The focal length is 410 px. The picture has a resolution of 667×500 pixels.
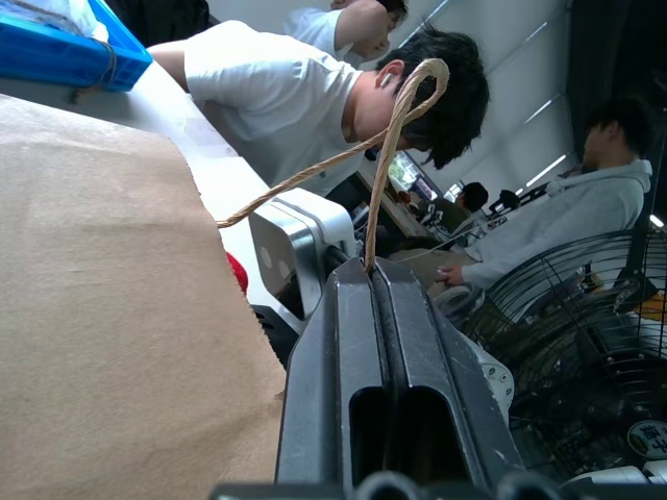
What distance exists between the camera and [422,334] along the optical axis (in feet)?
0.223

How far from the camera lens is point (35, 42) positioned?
336mm

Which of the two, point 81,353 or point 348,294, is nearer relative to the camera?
point 348,294

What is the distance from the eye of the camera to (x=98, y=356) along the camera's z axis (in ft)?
0.350

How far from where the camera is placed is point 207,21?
97.3cm

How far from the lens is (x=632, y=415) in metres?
0.542

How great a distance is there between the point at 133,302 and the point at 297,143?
762 mm

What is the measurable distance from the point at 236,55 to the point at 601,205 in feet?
3.347

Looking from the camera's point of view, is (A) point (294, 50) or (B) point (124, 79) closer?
(B) point (124, 79)

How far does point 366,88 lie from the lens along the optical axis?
2.595 ft

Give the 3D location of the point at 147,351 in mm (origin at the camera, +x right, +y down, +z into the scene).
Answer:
(-52, 28, 113)

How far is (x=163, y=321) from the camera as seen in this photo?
0.122 m

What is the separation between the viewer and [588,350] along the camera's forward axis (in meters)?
0.611

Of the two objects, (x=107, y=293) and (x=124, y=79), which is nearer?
(x=107, y=293)

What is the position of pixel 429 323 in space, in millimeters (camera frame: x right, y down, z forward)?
(17, 12, 71)

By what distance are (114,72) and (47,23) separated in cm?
7.5

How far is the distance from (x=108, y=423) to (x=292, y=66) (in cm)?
74.6
